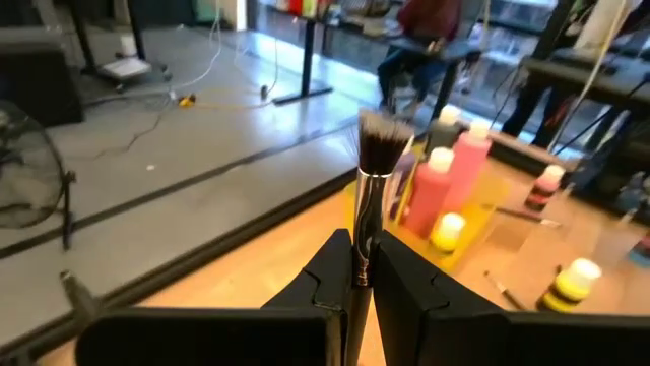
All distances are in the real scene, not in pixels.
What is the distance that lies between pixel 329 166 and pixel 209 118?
3.542 ft

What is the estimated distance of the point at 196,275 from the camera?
0.413 meters

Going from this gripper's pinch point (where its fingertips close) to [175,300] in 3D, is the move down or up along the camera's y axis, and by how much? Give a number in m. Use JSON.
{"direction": "down", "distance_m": 0.114}

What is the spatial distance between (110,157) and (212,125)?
74.0 centimetres

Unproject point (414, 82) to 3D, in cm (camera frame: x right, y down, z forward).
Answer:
(73.4, -87.4, 277.5)

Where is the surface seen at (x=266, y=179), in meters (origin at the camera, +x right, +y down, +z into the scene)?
(-0.380, -0.042, 2.035)

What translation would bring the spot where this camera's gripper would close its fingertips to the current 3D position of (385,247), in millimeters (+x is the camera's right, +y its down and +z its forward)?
(5, -2, -20)

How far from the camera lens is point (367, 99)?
133.45 inches

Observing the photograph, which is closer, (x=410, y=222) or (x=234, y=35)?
(x=410, y=222)

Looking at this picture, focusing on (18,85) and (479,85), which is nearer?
(18,85)

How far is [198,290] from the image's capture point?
39.6 centimetres

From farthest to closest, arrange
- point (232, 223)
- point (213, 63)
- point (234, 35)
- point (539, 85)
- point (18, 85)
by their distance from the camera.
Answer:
point (234, 35) → point (213, 63) → point (18, 85) → point (232, 223) → point (539, 85)

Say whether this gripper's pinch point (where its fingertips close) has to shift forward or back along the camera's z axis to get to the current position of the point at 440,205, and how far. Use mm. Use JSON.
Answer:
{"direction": "forward", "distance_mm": 324}

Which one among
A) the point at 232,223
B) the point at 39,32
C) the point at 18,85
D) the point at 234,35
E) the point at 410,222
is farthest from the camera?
the point at 234,35

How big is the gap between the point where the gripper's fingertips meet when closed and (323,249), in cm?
2.4

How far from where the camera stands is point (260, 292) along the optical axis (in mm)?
406

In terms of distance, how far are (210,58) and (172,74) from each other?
0.688 metres

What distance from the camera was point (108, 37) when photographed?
352.3 cm

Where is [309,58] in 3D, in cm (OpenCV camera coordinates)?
(-17.5, -118.9, 305.5)

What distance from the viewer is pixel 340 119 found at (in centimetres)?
291.0

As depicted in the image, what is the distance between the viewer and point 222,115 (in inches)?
105.23

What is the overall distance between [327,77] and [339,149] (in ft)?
5.245

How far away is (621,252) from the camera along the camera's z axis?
1.837 feet

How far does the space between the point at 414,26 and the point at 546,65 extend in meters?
1.446

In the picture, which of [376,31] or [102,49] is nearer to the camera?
[376,31]

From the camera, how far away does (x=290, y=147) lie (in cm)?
239.5

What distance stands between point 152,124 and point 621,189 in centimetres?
259.7
